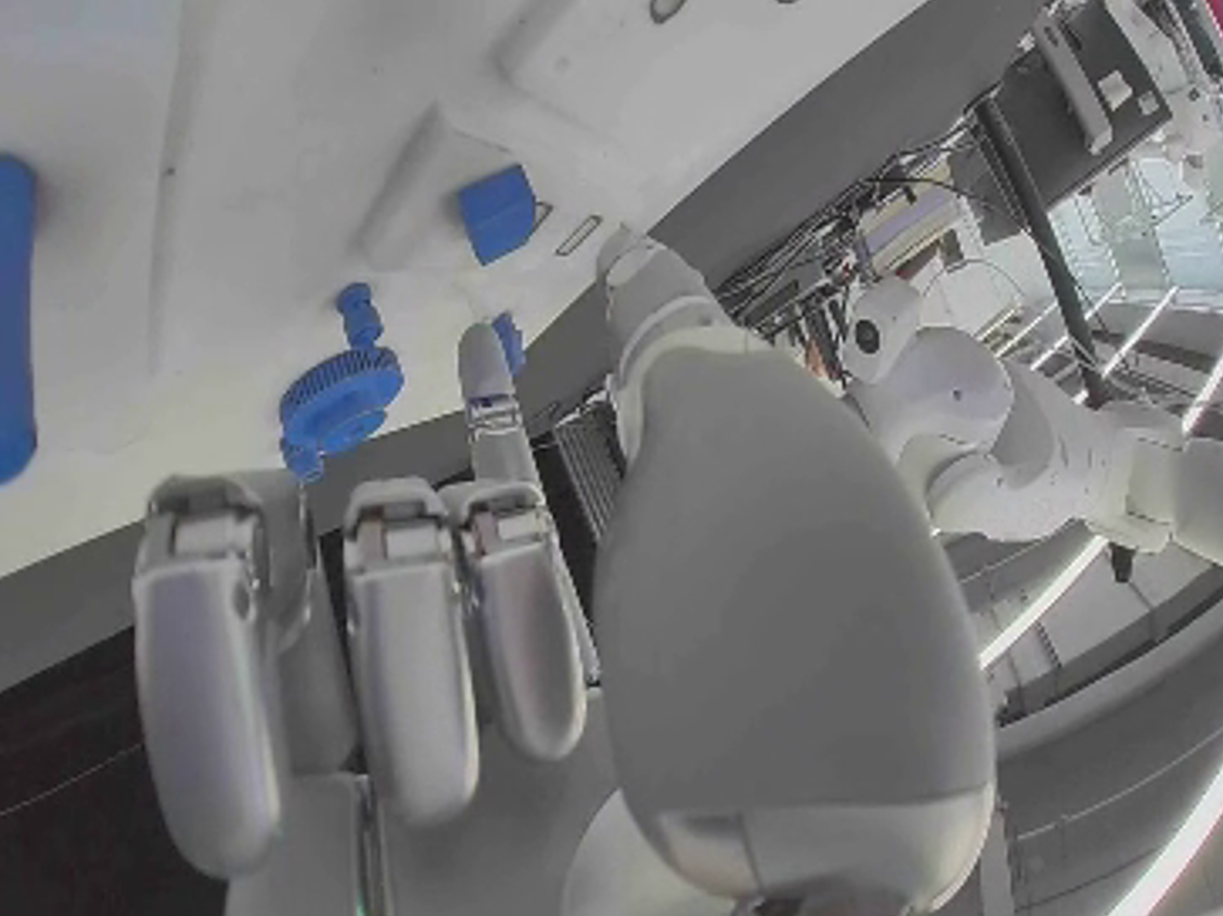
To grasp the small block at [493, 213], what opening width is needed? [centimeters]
approx. 2.3 cm

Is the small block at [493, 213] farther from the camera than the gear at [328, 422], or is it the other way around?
the gear

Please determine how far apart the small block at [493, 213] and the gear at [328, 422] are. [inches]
approx. 4.7 in

